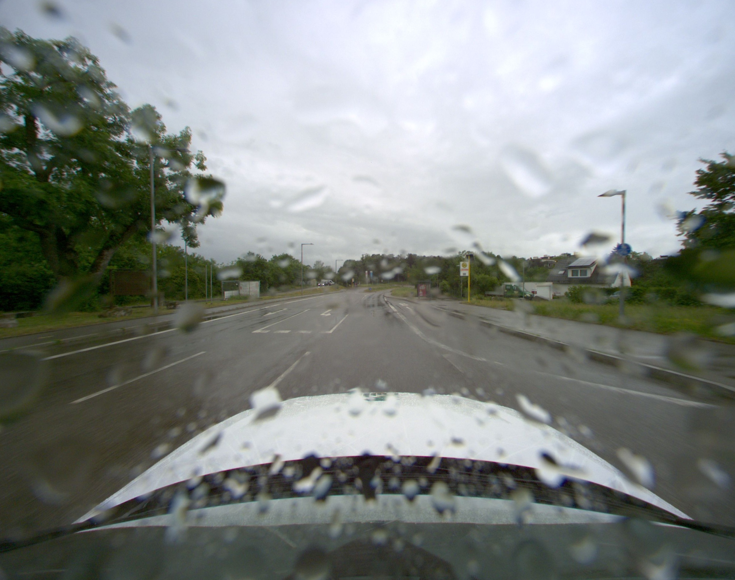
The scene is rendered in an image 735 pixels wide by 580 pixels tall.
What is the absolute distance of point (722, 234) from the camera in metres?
14.1

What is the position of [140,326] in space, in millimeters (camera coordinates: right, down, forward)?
(-9102, 1477, 10789)

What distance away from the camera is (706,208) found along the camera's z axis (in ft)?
41.3

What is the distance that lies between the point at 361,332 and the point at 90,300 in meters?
14.6

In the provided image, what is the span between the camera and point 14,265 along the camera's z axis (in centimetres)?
2079

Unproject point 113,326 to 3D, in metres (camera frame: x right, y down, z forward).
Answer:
(-9.06, 1.32, 9.62)

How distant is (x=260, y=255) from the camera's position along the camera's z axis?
4700 centimetres

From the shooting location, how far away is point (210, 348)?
259 inches

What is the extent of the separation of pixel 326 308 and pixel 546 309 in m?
12.6

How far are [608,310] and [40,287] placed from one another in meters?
36.7

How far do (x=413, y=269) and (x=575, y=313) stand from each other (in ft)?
225

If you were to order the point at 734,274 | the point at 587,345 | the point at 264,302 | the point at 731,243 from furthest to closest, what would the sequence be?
the point at 264,302 → the point at 734,274 → the point at 731,243 → the point at 587,345

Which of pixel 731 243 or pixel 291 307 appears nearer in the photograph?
pixel 731 243

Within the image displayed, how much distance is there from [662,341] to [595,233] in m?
4.79

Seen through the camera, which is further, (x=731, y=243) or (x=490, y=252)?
(x=490, y=252)

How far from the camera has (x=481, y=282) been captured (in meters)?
39.2

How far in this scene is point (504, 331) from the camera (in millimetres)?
8646

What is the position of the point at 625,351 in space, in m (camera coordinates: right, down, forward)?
(4.78, 1.17, 5.19)

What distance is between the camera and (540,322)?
31.1 ft

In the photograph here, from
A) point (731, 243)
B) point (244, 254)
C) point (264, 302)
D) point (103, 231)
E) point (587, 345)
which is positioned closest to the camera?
point (587, 345)

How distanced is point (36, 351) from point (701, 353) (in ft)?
45.6

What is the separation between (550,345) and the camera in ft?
21.6

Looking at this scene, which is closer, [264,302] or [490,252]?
[264,302]
